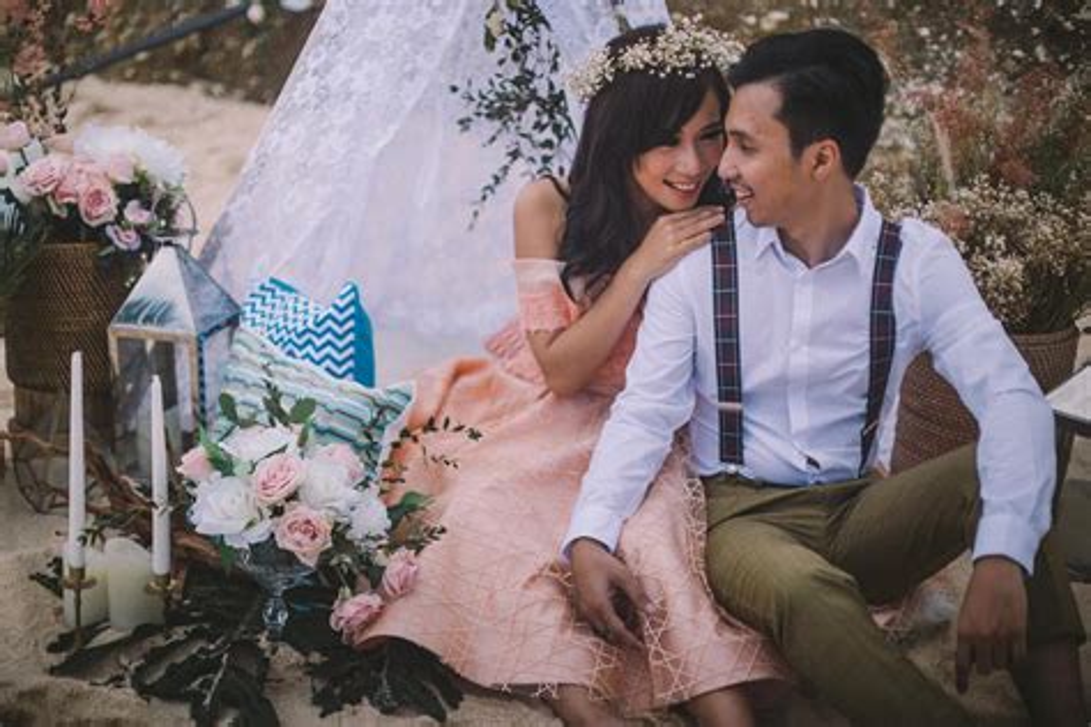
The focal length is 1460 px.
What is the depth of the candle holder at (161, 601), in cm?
298.8
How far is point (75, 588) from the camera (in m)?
3.00
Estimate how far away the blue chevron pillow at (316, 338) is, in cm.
349.4
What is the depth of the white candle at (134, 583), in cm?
308.0
